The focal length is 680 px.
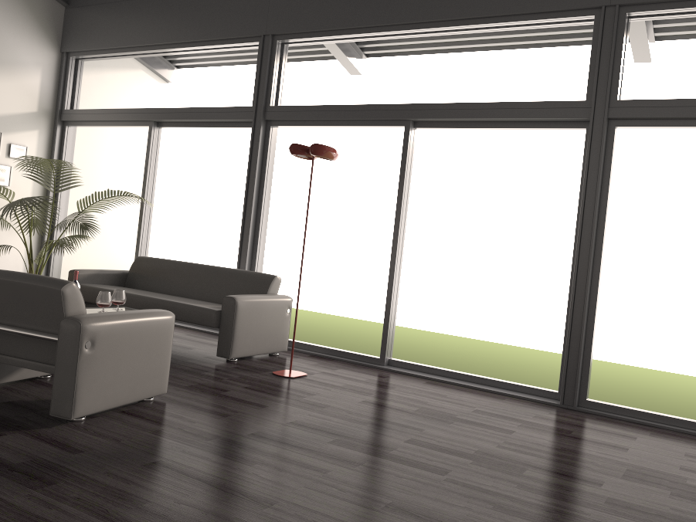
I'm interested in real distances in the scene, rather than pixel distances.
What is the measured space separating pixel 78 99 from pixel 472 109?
5314 millimetres

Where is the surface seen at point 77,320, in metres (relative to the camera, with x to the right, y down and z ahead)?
(-1.36, 0.30, 3.41)

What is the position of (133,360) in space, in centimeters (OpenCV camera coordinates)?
(-119, 55, 379)

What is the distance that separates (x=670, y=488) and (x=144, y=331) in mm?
2901

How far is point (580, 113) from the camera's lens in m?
5.30

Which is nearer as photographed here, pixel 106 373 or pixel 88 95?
pixel 106 373

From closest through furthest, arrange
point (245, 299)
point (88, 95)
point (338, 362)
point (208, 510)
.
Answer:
point (208, 510), point (245, 299), point (338, 362), point (88, 95)

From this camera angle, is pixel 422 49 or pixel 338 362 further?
pixel 422 49

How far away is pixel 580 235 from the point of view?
525 cm

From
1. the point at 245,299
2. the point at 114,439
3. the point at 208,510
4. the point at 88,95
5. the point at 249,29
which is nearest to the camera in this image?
the point at 208,510

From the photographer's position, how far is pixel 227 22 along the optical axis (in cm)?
706

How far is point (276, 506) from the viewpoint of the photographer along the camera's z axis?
2695 mm

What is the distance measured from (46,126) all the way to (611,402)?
706cm

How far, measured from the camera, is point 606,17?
5.22m

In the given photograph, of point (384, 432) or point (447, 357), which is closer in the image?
point (384, 432)

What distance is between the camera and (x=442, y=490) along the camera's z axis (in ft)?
10.2

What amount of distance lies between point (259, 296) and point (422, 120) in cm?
210

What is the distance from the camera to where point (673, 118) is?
16.4ft

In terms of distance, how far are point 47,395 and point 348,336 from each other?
4443 mm

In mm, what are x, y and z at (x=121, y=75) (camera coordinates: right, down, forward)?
(-3111, -2553, 9266)

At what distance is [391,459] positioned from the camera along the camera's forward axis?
347cm

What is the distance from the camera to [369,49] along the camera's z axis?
828 centimetres

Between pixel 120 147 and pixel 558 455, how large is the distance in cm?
748
